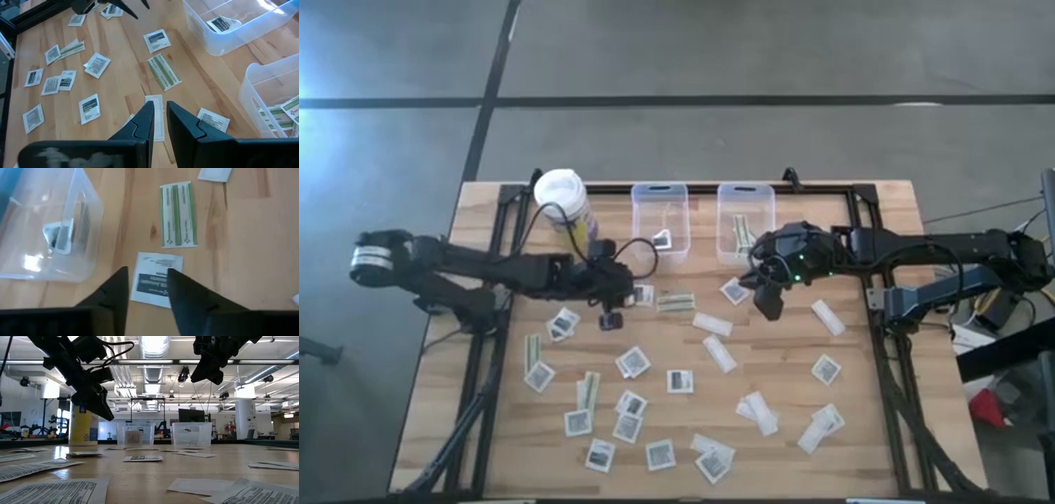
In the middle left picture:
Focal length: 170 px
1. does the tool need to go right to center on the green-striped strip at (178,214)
yes
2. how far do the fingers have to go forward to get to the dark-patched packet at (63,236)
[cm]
4.9 centimeters
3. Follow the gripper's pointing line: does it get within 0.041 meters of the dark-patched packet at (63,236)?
no
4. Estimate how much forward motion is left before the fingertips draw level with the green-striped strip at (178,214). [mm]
111 millimeters
